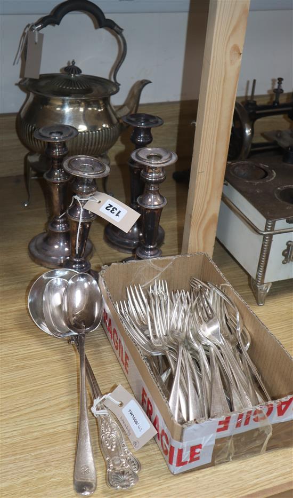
[request] hey which is further back, the silver plated candlestick at (56, 199) or the silver fork at (229, 357)
[reply] the silver plated candlestick
[request] Tell me how long the silver plated candlestick at (56, 199) is, end to end.
[reply] about 21.2 cm
[request] camera to the silver ladle at (81, 324) distance pls
[reply] about 111.1 cm
